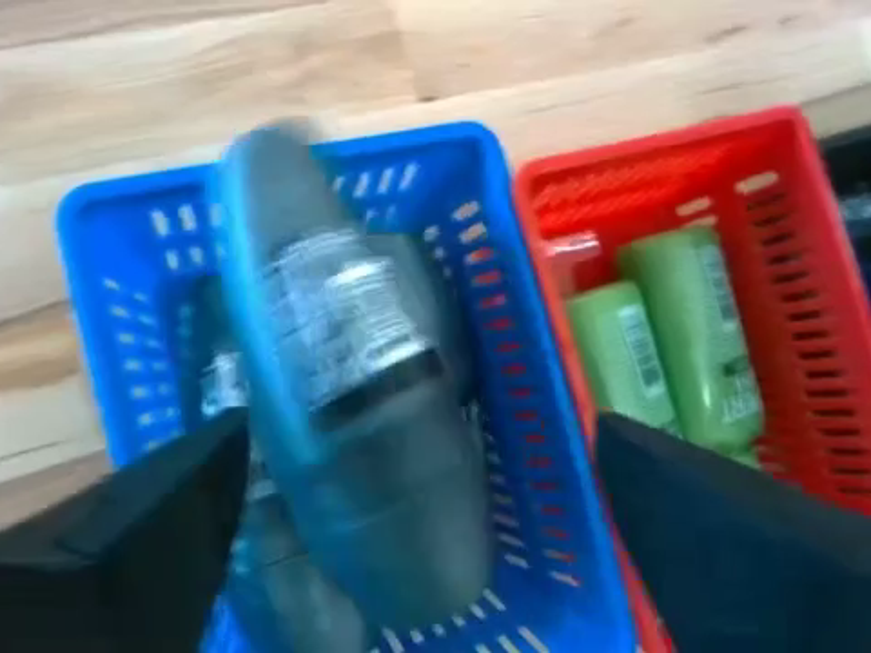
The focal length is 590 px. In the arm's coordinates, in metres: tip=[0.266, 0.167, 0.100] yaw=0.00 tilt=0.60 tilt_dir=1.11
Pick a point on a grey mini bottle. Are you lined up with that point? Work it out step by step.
Grey mini bottle: pixel (340, 365)
Going straight down, the gripper lands at: (388, 435)
Offset right in the picture: about -0.011 m
Offset up in the picture: about 0.015 m
Picture right, in the arm's axes = (cos(yaw), sin(yaw)) = (cos(0.00), sin(0.00)) = (1.000, 0.000)
Picture up, in the arm's axes = (-sin(yaw), cos(yaw)) = (0.000, 1.000)
Move = offset right * picture right + offset up * picture up = -0.011 * (1.000, 0.000) + 0.015 * (0.000, 1.000) = (-0.011, 0.015) m
Goal = tip + move = (0.266, 0.167) + (-0.011, 0.015) = (0.255, 0.182) m
Distance to move = sqrt((-0.011)^2 + 0.015^2) = 0.019 m
Lined up (within 0.02 m)? 0.019 < 0.02, so yes
